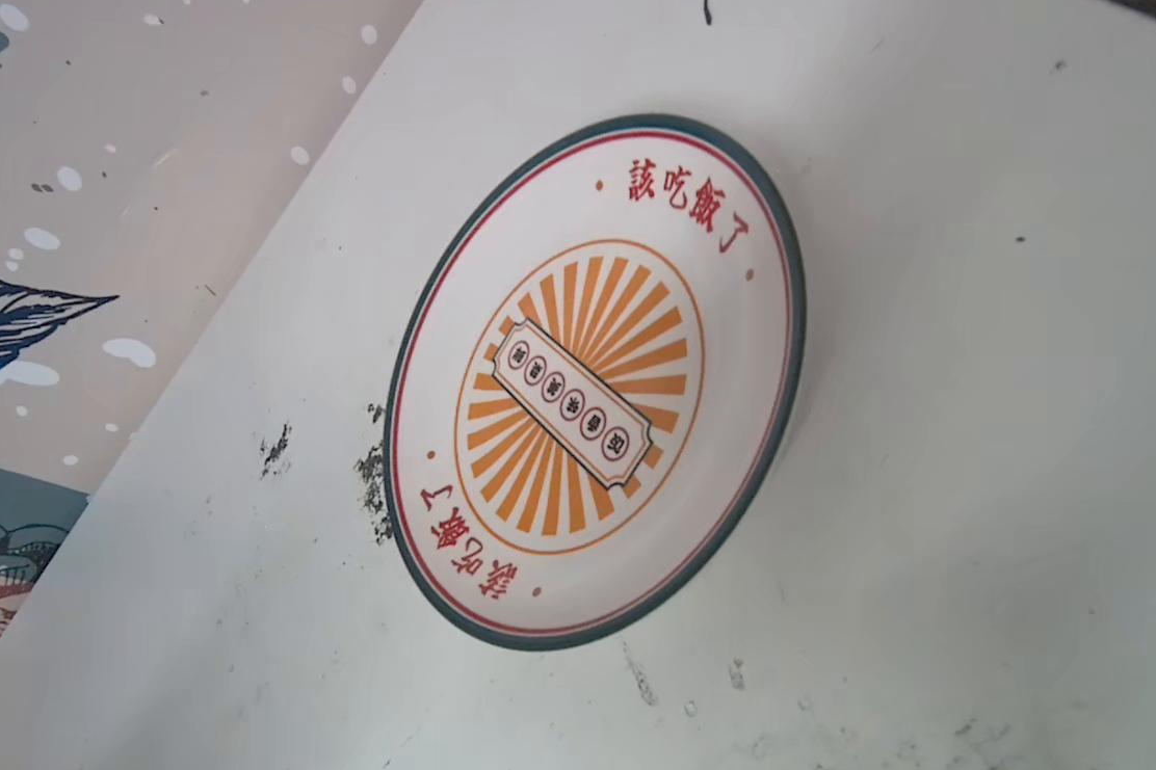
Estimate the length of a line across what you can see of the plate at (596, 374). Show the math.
Real size ~ 17.6 cm
Opposite edges: (479, 636), (710, 128)
Size in the image = sqrt((710 - 479)**2 + (636 - 128)**2) = 558 px
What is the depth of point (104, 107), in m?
0.372
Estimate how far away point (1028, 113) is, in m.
0.193
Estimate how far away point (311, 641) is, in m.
0.311
